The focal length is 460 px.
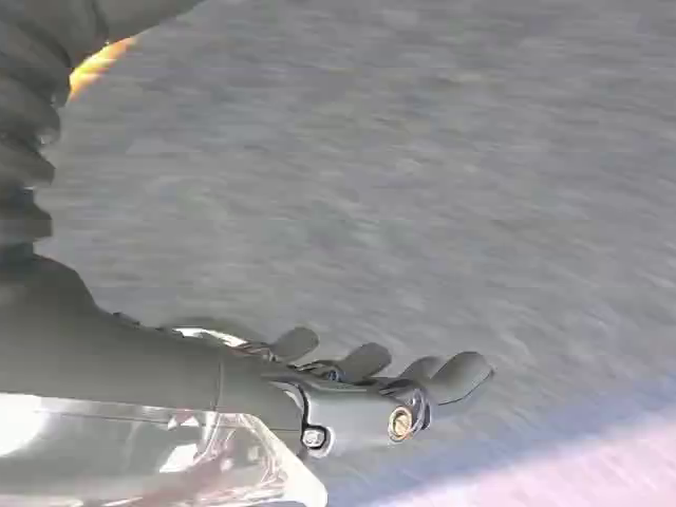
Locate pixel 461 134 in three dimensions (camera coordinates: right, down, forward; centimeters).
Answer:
(18.9, -18.2, 69.3)

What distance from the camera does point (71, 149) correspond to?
813 millimetres

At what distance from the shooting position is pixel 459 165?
2.316 ft

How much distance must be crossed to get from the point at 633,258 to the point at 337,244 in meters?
0.47

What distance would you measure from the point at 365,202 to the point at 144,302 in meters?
0.47

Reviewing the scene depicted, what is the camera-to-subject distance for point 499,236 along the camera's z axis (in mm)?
726

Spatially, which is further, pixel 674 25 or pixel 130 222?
pixel 130 222

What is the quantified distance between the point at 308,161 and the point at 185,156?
0.702ft

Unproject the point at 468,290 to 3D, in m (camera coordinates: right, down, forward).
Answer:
(0.220, 0.063, 0.762)

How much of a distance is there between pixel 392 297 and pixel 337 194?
200mm

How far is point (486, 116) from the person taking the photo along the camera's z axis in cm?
67.8

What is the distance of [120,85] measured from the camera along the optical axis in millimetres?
764

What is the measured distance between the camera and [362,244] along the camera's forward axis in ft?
2.54

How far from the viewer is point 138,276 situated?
0.87 metres

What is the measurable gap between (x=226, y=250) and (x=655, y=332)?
0.74m

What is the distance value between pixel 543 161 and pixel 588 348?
0.33m

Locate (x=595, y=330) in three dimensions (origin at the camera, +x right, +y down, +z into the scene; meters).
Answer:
(0.429, 0.128, 0.741)

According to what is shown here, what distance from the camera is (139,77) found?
0.76m

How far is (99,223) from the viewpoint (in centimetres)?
84.8

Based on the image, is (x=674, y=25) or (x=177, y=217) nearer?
(x=674, y=25)
